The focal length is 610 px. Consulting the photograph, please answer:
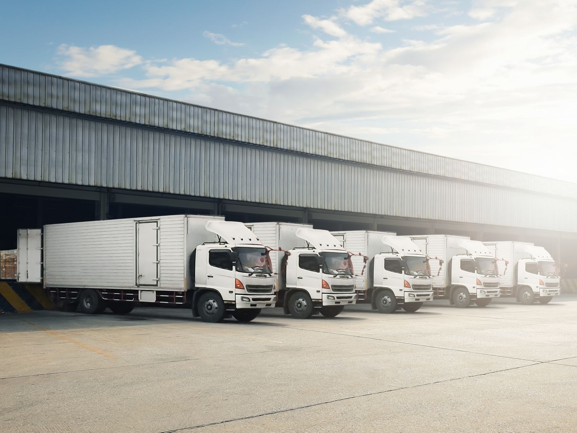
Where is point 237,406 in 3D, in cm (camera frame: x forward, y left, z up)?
(696, 59, -219)

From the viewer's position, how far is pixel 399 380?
338 inches

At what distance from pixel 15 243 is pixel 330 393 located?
40.3 meters

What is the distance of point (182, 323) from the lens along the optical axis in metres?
17.5

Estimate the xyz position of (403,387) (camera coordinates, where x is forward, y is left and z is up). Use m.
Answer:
(8.08, -1.53, -2.28)

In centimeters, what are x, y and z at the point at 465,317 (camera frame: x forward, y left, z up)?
(2106, -613, -349)

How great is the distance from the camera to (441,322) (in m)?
18.6

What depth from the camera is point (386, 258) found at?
2326 centimetres

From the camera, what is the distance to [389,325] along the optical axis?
56.6 feet

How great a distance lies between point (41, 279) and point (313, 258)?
1048 cm

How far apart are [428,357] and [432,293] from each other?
12.8 meters

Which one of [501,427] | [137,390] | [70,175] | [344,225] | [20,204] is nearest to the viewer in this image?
[501,427]

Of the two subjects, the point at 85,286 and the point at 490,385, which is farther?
the point at 85,286

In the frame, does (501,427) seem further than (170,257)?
No

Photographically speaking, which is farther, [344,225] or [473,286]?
[344,225]

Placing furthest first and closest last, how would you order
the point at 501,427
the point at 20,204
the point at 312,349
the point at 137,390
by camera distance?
the point at 20,204 > the point at 312,349 > the point at 137,390 > the point at 501,427

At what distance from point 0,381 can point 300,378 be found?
14.0 ft

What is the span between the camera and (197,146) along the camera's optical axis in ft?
92.5

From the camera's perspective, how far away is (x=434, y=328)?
1663cm

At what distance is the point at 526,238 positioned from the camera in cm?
5214

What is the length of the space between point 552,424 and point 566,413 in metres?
0.58

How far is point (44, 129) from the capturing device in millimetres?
23455

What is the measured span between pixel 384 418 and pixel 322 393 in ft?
4.64
